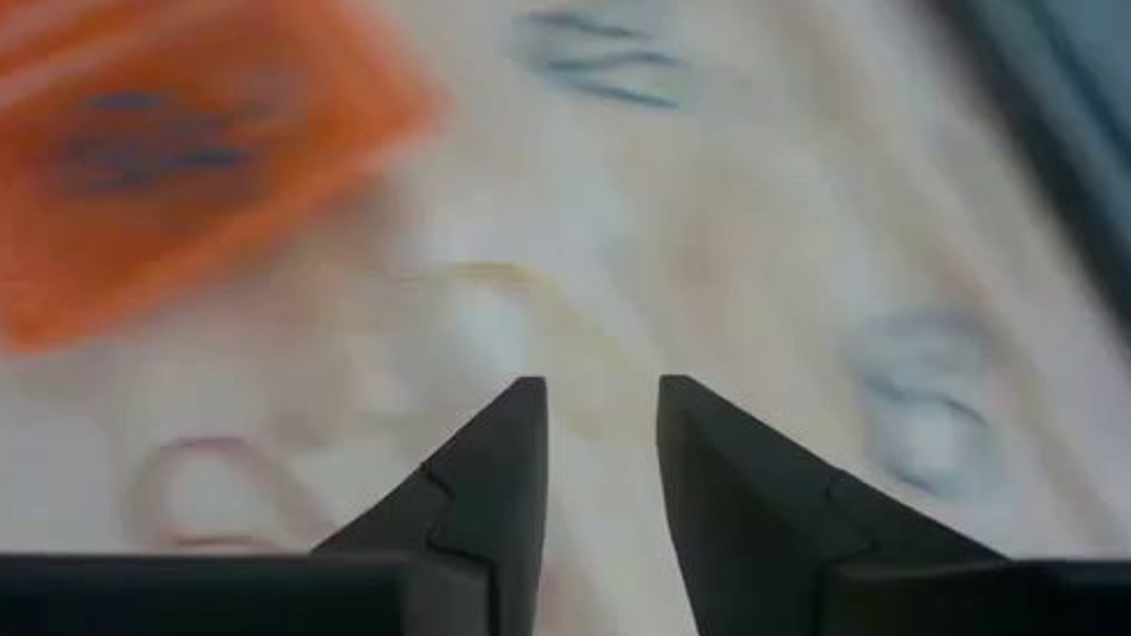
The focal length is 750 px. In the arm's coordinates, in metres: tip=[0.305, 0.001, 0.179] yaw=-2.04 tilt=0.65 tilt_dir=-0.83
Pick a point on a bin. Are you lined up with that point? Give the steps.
Bin: pixel (114, 98)
Where the gripper would land if it went straight down: (428, 442)
Gap right in the image: about -0.130 m
Gap up in the image: about 0.130 m
Image right, in the arm's axes = (cos(yaw), sin(yaw)) = (cos(-2.04), sin(-2.04)) = (-0.452, -0.892)
Image up, in the arm's axes = (-sin(yaw), cos(yaw)) = (0.892, -0.452)
Move = gap right * image right + gap up * image up = -0.130 * (-0.452, -0.892) + 0.130 * (0.892, -0.452) = (0.175, 0.057) m
New position = tip + move = (0.305, 0.001) + (0.175, 0.057) = (0.480, 0.058) m
Length of the move = sqrt(0.175^2 + 0.057^2) = 0.184 m
Lined up (within 0.02 m)? 0.184 >= 0.02, so no
